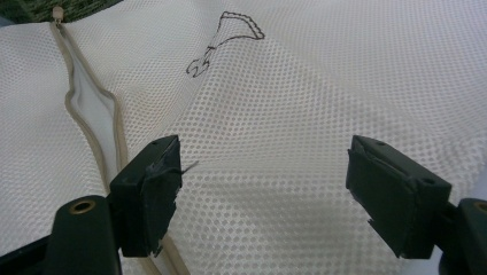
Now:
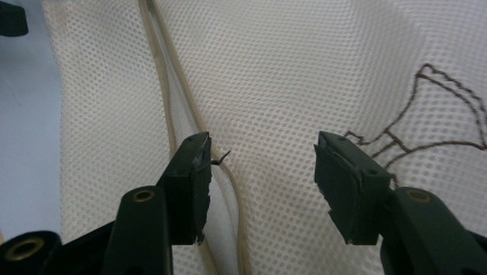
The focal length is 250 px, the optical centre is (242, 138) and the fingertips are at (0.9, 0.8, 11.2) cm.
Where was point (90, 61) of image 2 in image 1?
[11, 63]
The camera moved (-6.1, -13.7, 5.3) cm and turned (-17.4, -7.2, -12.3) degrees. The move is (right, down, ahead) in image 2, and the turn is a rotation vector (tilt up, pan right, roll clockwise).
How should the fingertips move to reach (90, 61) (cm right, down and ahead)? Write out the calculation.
In image 1: (11, 63)
Lens distortion: small
Without the rotation = (11, 63) rotated by (17.4, 7.2, 12.3) degrees = (60, -68)
Parallax in y = -68 − 61 = -129 px
Pixels from centre = -68 − 138 = -206 px
Depth = (focal length × move down − pixels from centre × move ahead) / parallax = (250 × (-13.7) − (-206) × 5.3) / (-129) = (-3425 − (-1091.8)) / (-129) = -2333.2 / (-129) = 18.1 cm
Right of the camera = (x − centre x) × depth / focal length = (90 − 242) × 18.1 / 250 = -11.0 cm
Down from the camera = (y − centre y) × depth / focal length = (61 − 138) × 18.1 / 250 = -5.6 cm
Offset = (right, down, depth) − fingertips = (-11.0, -5.6, 18.1) − (0.9, 0.8, 11.2) = (-11.9, -6.4, 6.9) cm
Between the fingers? no
